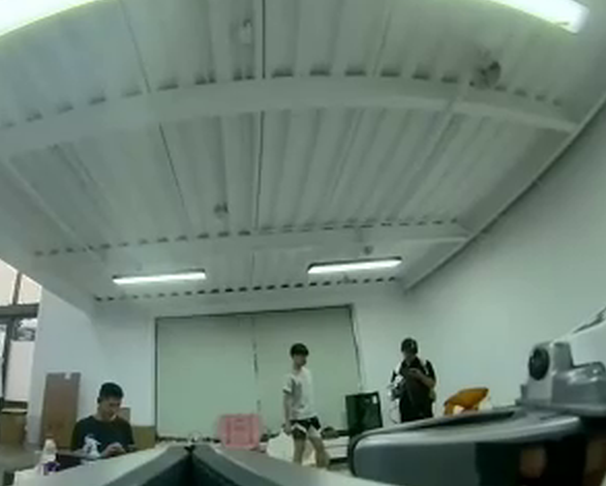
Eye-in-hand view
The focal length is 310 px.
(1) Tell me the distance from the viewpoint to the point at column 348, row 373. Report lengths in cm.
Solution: 495.4 cm or so.
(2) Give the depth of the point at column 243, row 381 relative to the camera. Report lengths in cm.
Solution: 459.7 cm, roughly.
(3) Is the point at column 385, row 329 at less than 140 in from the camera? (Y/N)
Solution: N
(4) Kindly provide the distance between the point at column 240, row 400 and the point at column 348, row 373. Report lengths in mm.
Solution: Around 1796 mm.
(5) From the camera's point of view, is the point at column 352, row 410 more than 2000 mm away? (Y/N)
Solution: Y
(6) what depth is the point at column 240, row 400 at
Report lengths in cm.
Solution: About 445.1 cm from the camera.
